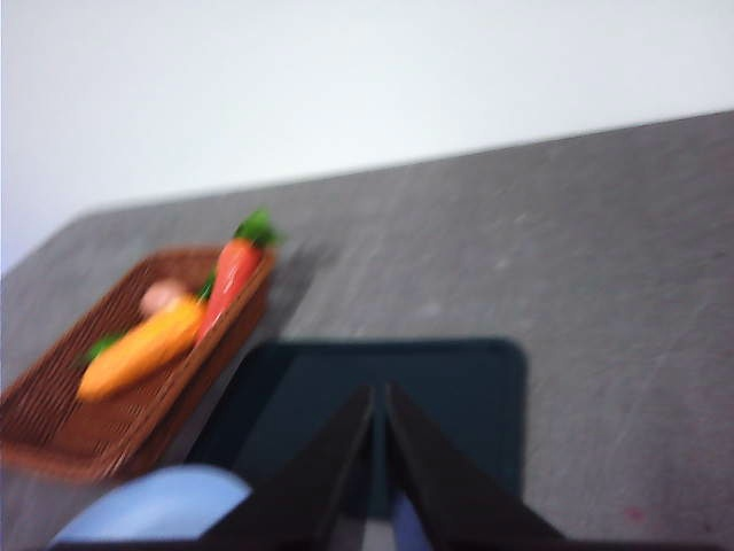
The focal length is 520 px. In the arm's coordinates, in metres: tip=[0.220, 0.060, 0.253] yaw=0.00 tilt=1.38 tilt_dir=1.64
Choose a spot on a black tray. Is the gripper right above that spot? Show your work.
Black tray: at (458, 390)
Spot straight below the gripper: below the image
Gap right in the image ≈ -0.004 m
Gap up in the image ≈ 0.205 m
Image right, in the arm's axes = (cos(yaw), sin(yaw)) = (cos(0.00), sin(0.00)) = (1.000, 0.000)
Image up, in the arm's axes = (-sin(yaw), cos(yaw)) = (0.000, 1.000)
Move = gap right · image right + gap up · image up = -0.004 · (1.000, 0.000) + 0.205 · (0.000, 1.000) = (-0.004, 0.205) m
Goal = tip + move = (0.220, 0.060) + (-0.004, 0.205) = (0.216, 0.265) m
Distance to move = √((-0.004)² + 0.205²) = 0.205 m
Lined up (within 0.02 m)? 0.205 ≥ 0.02, so no
